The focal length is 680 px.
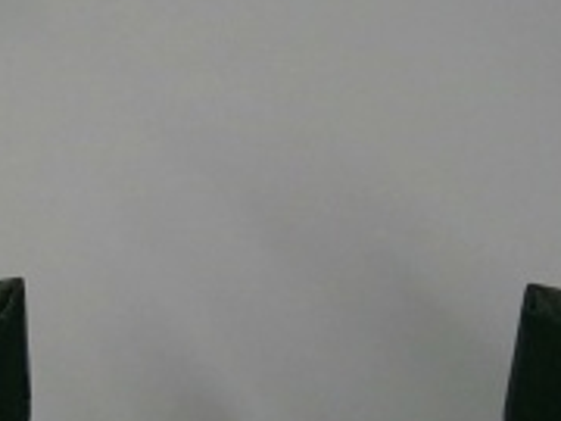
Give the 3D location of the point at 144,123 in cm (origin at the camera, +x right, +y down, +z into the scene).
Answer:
(-4.7, -3.0, 23.1)

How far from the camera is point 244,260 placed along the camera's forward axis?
196 mm

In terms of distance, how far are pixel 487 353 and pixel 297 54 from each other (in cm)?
12.6

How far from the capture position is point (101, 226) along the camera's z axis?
0.671 ft

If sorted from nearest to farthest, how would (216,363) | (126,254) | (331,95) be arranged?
(216,363) → (126,254) → (331,95)

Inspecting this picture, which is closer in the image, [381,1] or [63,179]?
[63,179]

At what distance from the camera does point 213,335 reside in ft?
0.59

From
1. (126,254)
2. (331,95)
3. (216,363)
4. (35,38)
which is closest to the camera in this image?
(216,363)

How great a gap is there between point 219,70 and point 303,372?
12.0cm

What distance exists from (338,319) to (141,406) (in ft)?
0.19

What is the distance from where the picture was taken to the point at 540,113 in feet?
0.75

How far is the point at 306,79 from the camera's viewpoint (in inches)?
9.51

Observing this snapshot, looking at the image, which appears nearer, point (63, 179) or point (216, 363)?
point (216, 363)

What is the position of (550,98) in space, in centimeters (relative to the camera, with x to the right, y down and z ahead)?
(8.5, -3.5, 23.2)

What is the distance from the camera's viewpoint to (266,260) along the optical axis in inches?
7.72

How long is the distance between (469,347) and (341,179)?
0.212 ft

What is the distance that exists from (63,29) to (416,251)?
0.16 meters

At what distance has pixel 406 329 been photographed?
7.16 inches

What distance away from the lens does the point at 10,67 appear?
0.25 m

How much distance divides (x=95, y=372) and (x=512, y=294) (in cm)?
11.4

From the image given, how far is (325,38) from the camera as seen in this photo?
25.4cm

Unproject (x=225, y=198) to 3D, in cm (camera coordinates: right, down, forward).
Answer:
(-1.7, -0.4, 21.0)

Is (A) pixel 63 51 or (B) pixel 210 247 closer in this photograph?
(B) pixel 210 247
